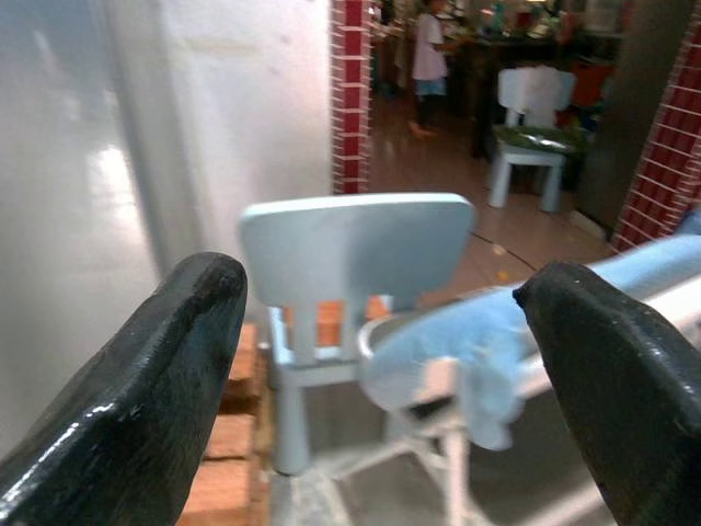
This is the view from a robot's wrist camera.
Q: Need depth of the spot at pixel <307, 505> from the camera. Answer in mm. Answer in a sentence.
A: In this image, the depth of the spot at pixel <307, 505> is roughly 890 millimeters.
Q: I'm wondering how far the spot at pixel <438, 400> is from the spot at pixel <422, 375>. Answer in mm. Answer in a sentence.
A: distance from the spot at pixel <422, 375> to the spot at pixel <438, 400> is roughly 47 millimeters
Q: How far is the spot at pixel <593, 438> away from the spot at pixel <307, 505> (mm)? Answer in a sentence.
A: Measured in 3D, the distance from the spot at pixel <593, 438> to the spot at pixel <307, 505> is 944 millimeters.
